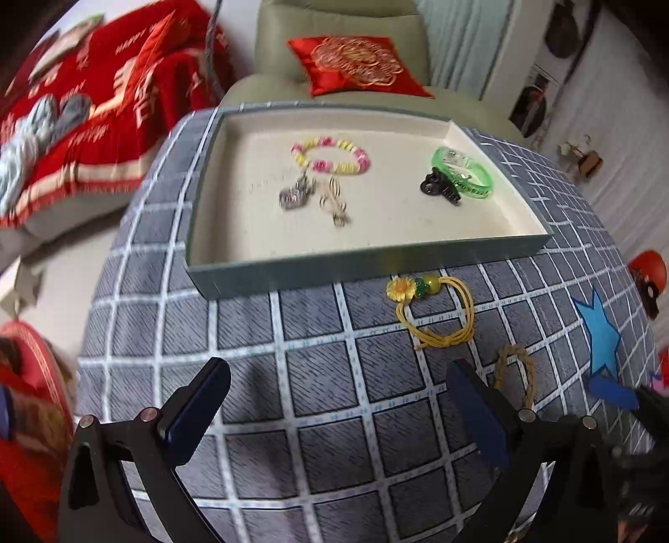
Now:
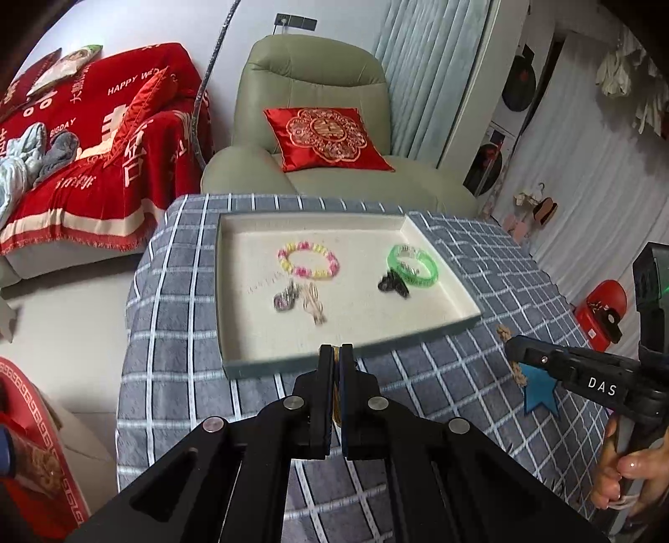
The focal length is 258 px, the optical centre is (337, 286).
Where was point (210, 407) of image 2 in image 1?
[180, 337]
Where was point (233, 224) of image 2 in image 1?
[241, 124]
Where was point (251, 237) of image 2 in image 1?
[261, 137]
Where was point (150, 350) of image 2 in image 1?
[121, 268]
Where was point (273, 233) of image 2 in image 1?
[288, 133]
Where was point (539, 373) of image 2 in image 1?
[604, 326]
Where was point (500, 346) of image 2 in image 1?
[566, 286]
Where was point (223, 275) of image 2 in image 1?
[220, 174]
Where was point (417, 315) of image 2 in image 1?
[469, 225]
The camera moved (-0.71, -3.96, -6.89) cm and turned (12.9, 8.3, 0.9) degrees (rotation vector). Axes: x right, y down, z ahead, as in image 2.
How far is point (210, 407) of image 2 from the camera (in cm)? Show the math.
Same point in image 1: (180, 337)
Lens distortion: too large to triangulate
Estimated depth ≈ 17.4 cm
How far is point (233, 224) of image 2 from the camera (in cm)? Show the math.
Same point in image 1: (241, 124)
Lens distortion: too large to triangulate
Estimated depth ≈ 31.3 cm
